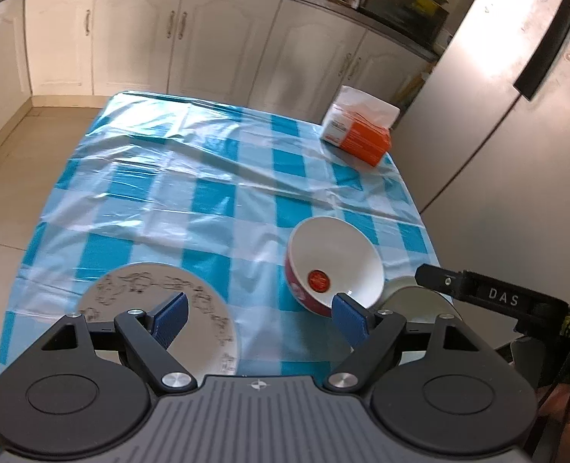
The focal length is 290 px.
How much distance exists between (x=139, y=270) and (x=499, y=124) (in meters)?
0.794

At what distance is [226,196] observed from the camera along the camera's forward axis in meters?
0.321

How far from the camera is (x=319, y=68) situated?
1050 mm

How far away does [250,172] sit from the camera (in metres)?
0.358

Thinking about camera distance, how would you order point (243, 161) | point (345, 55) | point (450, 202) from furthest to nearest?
point (345, 55) → point (450, 202) → point (243, 161)

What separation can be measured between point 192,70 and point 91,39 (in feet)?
1.550

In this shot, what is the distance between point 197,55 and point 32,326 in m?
1.104

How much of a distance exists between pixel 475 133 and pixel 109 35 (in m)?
1.310

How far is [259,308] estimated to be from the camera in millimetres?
252

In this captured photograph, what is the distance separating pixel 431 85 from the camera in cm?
77.3

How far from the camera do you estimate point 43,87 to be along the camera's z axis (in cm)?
85.1

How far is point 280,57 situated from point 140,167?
940 millimetres

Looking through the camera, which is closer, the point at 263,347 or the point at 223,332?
the point at 223,332

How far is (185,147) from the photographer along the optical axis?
345 mm

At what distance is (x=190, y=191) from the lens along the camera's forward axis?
307 mm

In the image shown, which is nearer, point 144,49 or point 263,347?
point 263,347

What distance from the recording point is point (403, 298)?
272mm

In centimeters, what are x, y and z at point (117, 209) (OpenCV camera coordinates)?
(-17.3, -2.3, 26.0)

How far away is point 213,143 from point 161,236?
167 mm

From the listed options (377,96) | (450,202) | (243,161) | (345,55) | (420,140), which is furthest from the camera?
(377,96)

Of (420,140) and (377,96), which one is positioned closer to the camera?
(420,140)

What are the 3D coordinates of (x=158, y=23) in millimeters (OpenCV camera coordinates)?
(-462, -789, 786)

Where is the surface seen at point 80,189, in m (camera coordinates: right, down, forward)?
(-0.224, -0.047, 0.254)
